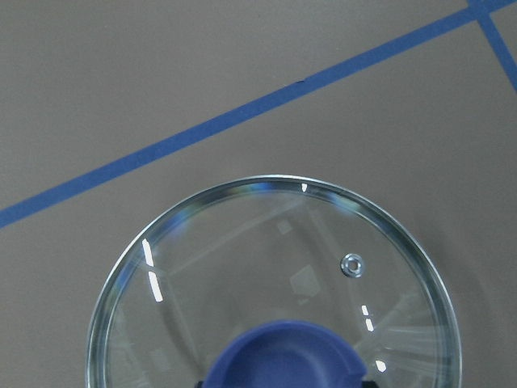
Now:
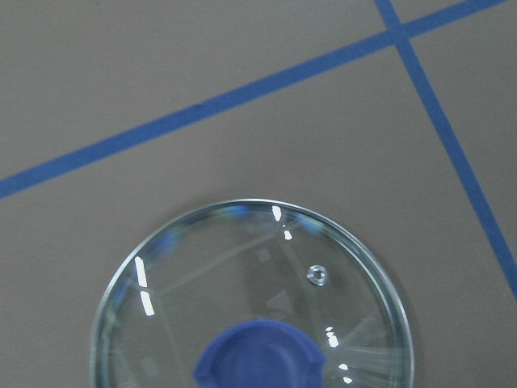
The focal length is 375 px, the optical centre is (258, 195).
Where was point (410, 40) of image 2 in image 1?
[491, 14]
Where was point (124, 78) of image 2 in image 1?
[231, 60]
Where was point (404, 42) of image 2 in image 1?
[485, 17]
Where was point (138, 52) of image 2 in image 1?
[242, 36]
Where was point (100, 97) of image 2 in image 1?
[211, 78]
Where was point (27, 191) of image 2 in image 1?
[150, 166]
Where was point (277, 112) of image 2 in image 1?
[372, 86]
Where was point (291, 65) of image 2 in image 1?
[382, 42]
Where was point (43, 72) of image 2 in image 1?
[158, 57]
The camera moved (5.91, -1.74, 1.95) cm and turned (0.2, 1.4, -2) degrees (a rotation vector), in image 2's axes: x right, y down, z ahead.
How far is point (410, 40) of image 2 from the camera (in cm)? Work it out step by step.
Match in image 1: (491, 14)
Lens distortion: small
With the camera's turn undone = (491, 14) rotated by (-0.2, -1.4, 2) degrees = (484, 26)
Parallax in x = 484 − 410 = 74 px
Pixels from centre = 484 − 258 = 226 px
Depth = (focal length × move right − pixels from centre × move ahead) / parallax = (375 × 5.91 − 226 × 1.95) / 74 = (2216.25 − 440.7) / 74 = 1775.55 / 74 = 24.0 cm
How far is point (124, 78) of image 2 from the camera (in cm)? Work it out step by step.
Match in image 1: (231, 60)
Lens distortion: small
With the camera's turn undone = (231, 60) rotated by (-0.2, -1.4, 2) degrees = (227, 60)
Parallax in x = 227 − 124 = 103 px
Pixels from centre = 227 − 258 = -31 px
Depth = (focal length × move right − pixels from centre × move ahead) / parallax = (375 × 5.91 − (-31) × 1.95) / 103 = (2216.25 − (-60.45)) / 103 = 2276.7 / 103 = 22.1 cm
